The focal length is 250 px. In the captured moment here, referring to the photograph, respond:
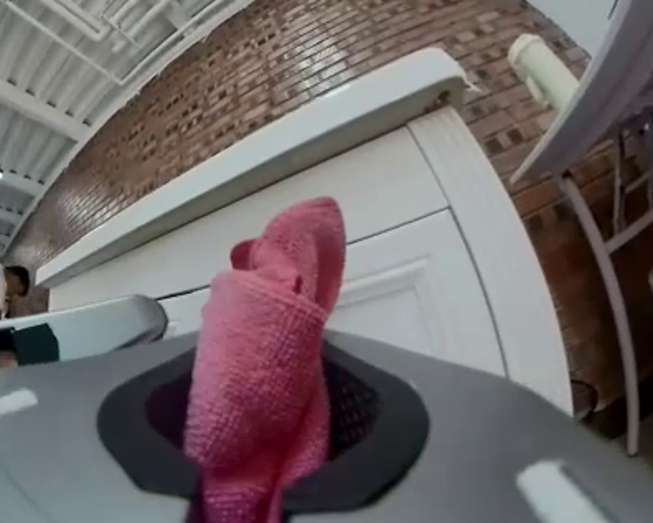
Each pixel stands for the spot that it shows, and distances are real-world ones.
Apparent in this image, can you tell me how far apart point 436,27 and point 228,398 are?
1210 millimetres

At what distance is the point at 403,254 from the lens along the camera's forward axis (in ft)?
0.711

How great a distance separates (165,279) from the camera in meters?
0.306

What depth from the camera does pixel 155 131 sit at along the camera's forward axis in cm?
113.0

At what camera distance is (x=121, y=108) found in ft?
4.680

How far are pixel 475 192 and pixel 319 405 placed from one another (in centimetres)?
20.3

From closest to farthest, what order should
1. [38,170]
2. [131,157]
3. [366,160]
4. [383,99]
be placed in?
[383,99]
[366,160]
[131,157]
[38,170]

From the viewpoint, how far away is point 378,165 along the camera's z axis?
232 millimetres

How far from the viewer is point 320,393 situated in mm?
88

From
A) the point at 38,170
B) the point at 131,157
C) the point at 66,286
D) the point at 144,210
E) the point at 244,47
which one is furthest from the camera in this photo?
the point at 38,170

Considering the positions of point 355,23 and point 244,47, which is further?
point 244,47

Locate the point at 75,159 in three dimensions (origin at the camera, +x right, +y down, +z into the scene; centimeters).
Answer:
(-272.0, -97.6, 169.2)

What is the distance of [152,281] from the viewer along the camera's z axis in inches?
12.41

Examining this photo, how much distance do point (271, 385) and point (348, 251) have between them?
0.169 metres

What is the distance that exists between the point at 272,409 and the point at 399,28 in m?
1.210

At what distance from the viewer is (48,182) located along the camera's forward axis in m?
2.061

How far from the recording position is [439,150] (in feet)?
0.702

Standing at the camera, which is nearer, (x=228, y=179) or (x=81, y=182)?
(x=228, y=179)

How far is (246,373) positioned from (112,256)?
451 mm

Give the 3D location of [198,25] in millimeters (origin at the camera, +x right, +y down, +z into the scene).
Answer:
(-906, -1765, 1171)

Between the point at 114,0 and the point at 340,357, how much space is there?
2.601m

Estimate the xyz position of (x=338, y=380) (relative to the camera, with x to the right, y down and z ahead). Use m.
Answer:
(0.005, 0.041, 0.087)

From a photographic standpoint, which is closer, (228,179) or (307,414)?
(307,414)
